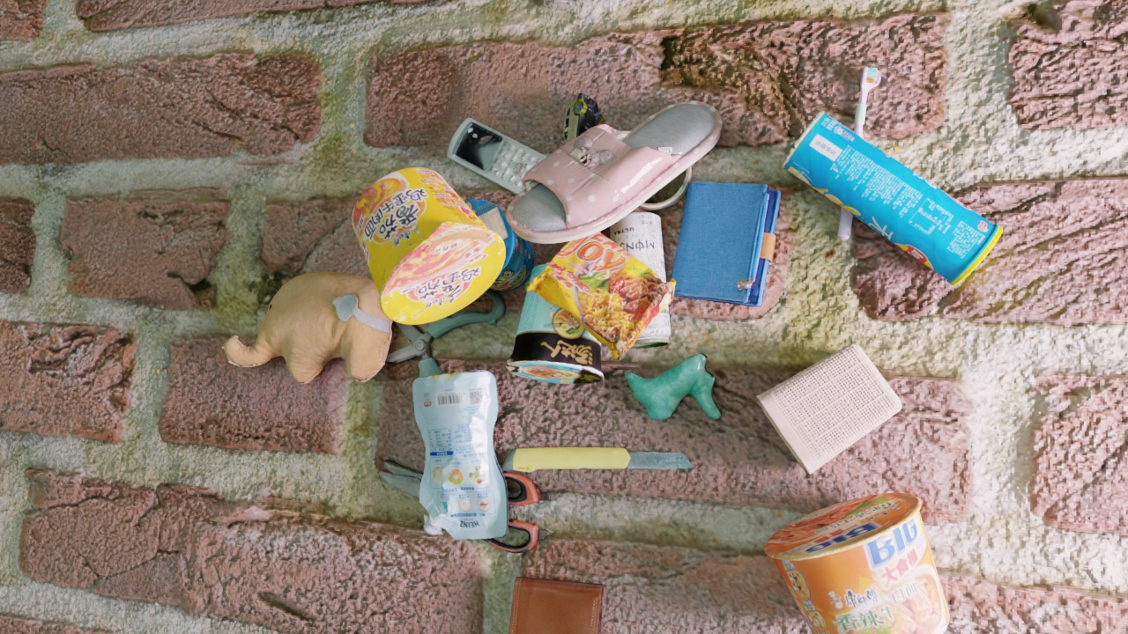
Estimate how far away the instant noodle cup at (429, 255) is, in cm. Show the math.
Opposite edges: (402, 169), (452, 314)
Physical size parallel to the image plane ~ 15.7 cm
Apparent size = sqrt((452 - 402)**2 + (314 - 169)**2) = 153 px
Focal length ~ 810 px
Distance = focal length * physical size / apparent size = 810 * 15.7 / 153 = 83.1 cm
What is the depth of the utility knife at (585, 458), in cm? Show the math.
Opposite edges: (503, 461), (689, 459)
Physical size parallel to the image plane ~ 20.8 cm
Apparent size = sqrt((689 - 503)**2 + (461 - 459)**2) = 186 px
Distance = focal length * physical size / apparent size = 810 * 20.8 / 186 = 90.6 cm
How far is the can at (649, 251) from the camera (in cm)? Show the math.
Opposite edges: (634, 212), (649, 346)
Physical size parallel to the image plane ~ 15.1 cm
Apparent size = sqrt((649 - 634)**2 + (346 - 212)**2) = 135 px
Distance = focal length * physical size / apparent size = 810 * 15.1 / 135 = 90.6 cm
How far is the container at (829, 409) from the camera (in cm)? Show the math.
Opposite edges: (780, 437), (878, 369)
Physical size parallel to the image plane ~ 11.9 cm
Apparent size = sqrt((878 - 780)**2 + (437 - 369)**2) = 119 px
Distance = focal length * physical size / apparent size = 810 * 11.9 / 119 = 81.0 cm
